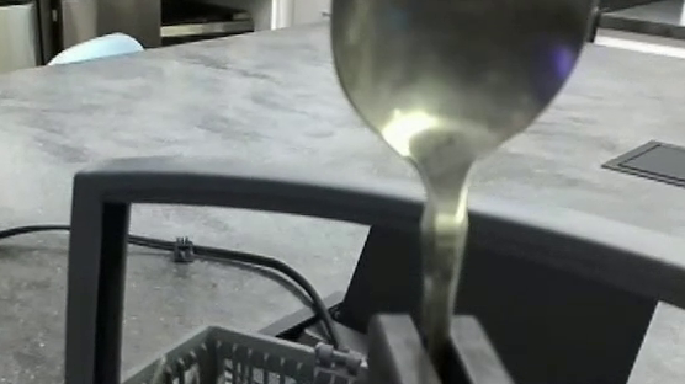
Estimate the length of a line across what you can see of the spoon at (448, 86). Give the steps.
Actual size ~ 3.4 cm
Endpoints: (336, 70), (550, 101)
Apparent size = sqrt((550 - 336)**2 + (101 - 70)**2) = 216 px
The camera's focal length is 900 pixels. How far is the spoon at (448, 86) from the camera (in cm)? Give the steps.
Distance from the camera = focal length * actual size / apparent size = 900 * 3.4 / 216 = 14.2 cm
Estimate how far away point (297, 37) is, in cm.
157.3
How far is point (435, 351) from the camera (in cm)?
15.9
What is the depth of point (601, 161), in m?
0.973
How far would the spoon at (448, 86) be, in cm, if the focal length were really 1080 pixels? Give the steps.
Distance from the camera = focal length * actual size / apparent size = 1080 * 3.4 / 216 = 17.0 cm
